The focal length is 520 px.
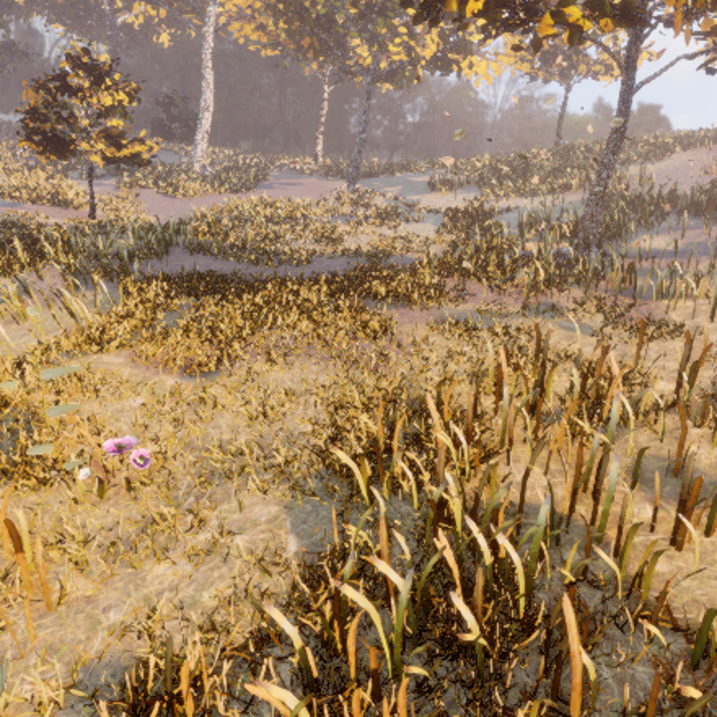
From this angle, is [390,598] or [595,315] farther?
[595,315]

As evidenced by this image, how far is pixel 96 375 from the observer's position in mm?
9686

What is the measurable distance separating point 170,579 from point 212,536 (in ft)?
2.03

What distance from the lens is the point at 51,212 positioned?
2851 centimetres

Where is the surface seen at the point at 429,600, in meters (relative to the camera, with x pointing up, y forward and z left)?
(-2.44, 5.11, -0.72)

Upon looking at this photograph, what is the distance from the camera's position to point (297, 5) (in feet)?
110

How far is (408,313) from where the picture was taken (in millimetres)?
13347

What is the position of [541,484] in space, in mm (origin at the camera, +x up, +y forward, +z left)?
(-1667, 6665, -2409)

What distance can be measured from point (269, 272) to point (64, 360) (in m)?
8.03

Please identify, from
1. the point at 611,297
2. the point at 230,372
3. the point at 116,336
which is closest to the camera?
the point at 230,372

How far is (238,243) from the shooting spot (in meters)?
20.8

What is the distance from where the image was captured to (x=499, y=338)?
1144cm

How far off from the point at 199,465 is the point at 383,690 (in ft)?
15.3

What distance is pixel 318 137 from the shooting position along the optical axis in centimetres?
5070

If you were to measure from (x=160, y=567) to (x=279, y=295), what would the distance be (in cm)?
972

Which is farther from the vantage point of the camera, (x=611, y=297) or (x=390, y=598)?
(x=611, y=297)

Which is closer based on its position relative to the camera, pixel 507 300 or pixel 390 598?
pixel 390 598

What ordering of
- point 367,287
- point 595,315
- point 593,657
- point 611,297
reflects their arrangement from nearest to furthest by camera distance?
point 593,657 → point 595,315 → point 611,297 → point 367,287

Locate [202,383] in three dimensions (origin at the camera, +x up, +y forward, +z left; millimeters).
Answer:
(-530, 10534, 3087)

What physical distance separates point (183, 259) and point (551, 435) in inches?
606

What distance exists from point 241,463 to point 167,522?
1.65 meters

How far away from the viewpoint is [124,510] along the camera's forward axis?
703 cm

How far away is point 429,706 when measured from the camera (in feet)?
13.5
